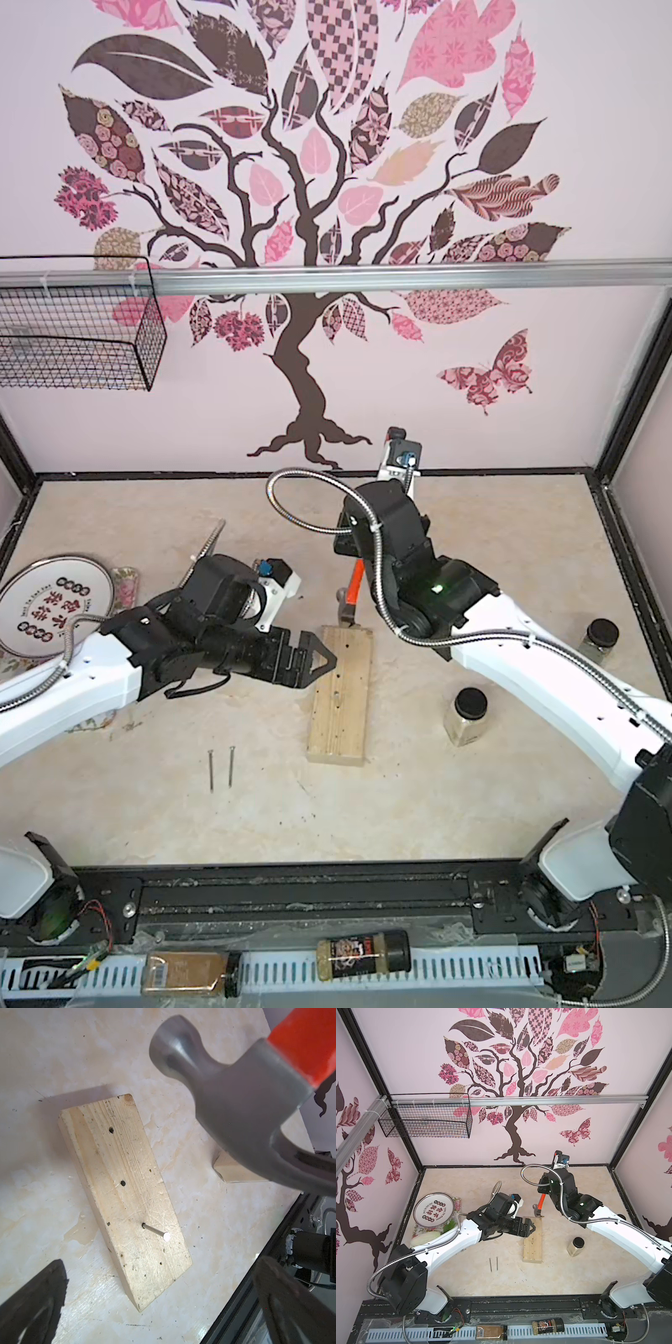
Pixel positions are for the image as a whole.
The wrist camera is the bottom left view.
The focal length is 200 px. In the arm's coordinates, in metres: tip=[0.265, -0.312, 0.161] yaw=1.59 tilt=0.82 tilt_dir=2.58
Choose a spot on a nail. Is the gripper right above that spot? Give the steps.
Nail: pixel (154, 1231)
Going straight down, the gripper lands at: (92, 1231)
Gap right in the picture ≈ 0.053 m
Gap up in the picture ≈ 0.002 m
Picture right, in the arm's axes = (cos(yaw), sin(yaw)) = (cos(1.59), sin(1.59)) = (-0.019, 1.000)
Picture up, in the arm's axes = (-sin(yaw), cos(yaw)) = (-1.000, -0.019)
Move = gap right × picture right + gap up × picture up = 0.053 × (-0.019, 1.000) + 0.002 × (-1.000, -0.019) = (-0.003, 0.053) m
Target = tip + move = (0.265, -0.312) + (-0.003, 0.053) = (0.262, -0.259) m
Length of the move = √((-0.003)² + 0.053²) = 0.053 m
Lined up (within 0.02 m)? 0.053 ≥ 0.02, so no
